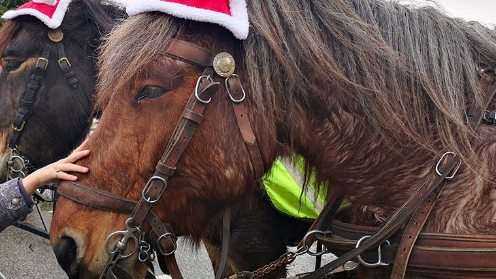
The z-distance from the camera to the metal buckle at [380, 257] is 97.9 cm.
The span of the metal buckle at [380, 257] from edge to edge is 6.8 cm.
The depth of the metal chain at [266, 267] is 114.3 cm.
